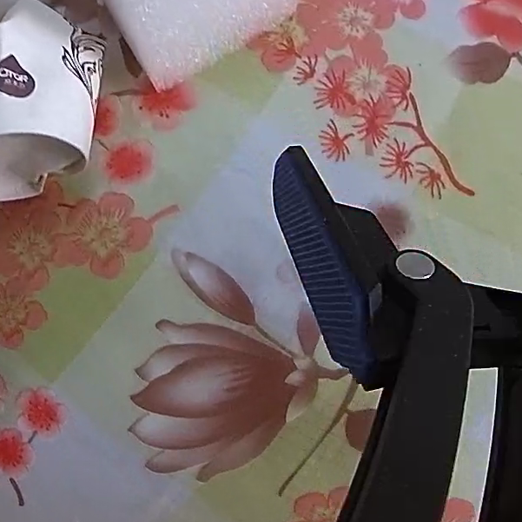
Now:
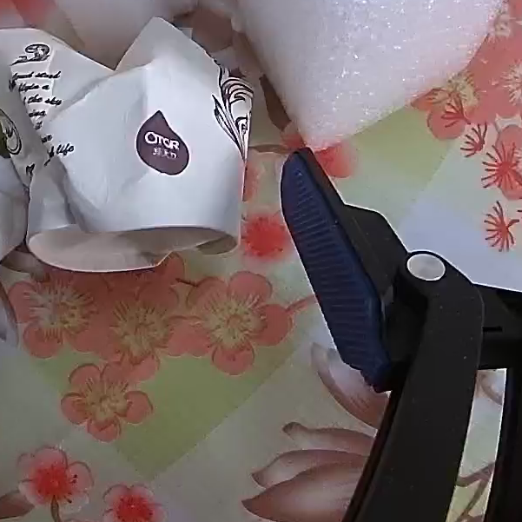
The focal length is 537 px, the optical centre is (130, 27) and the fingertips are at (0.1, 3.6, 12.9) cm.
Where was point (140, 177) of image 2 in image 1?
out of view
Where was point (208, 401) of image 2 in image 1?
[91, 305]
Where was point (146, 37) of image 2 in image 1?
[13, 9]
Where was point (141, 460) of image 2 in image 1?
[42, 364]
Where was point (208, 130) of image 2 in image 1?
[57, 71]
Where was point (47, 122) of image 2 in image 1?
out of view
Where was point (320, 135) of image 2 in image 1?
[159, 74]
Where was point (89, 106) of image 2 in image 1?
out of view
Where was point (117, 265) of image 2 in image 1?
[9, 194]
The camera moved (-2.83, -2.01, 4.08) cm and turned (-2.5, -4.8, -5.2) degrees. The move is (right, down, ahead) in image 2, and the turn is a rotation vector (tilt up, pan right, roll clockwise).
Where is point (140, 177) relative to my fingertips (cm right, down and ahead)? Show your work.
In image 1: out of view, so can't triangulate
Estimated depth ~ 10.9 cm
Right of the camera = (x - centre x) * depth / focal length = (140 - 130) * 10.9 / 537 = 0.2 cm
Down from the camera = (y - centre y) * depth / focal length = (177 - 27) * 10.9 / 537 = 3.0 cm
Offset = (right, down, depth) - fingertips = (0.2, 3.0, 10.9) - (0.1, 3.6, 12.9) = (0.1, -0.6, -2.0) cm
Between the fingers? maybe
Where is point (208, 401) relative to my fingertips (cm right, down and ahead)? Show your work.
In image 1: (91, 305)
Lens distortion: too large to triangulate
Estimated depth ~ 11.7 cm
Right of the camera ~ 2.1 cm
Down from the camera ~ 10.0 cm
Offset = (right, down, depth) - fingertips = (2.1, 10.0, 11.7) - (0.1, 3.6, 12.9) = (2.0, 6.4, -1.2) cm
Between the fingers? no
